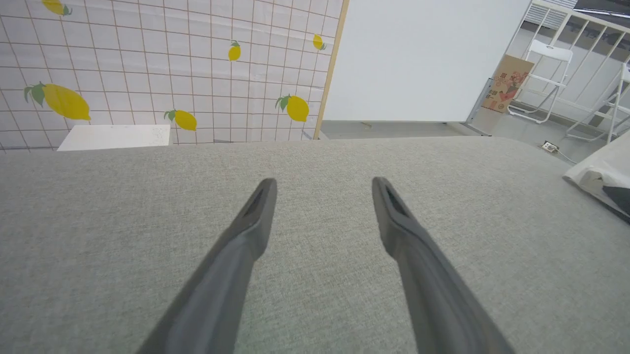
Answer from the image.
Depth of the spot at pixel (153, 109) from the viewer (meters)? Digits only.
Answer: 0.64
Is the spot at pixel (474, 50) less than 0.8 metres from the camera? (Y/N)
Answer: N
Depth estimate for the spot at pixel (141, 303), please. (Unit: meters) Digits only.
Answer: 0.12
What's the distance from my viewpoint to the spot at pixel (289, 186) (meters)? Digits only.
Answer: 0.21
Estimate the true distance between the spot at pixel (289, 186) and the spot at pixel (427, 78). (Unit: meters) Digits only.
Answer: 1.23
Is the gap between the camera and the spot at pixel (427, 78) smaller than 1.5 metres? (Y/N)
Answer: Y
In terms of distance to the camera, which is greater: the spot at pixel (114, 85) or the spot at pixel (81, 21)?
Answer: spot at pixel (114, 85)
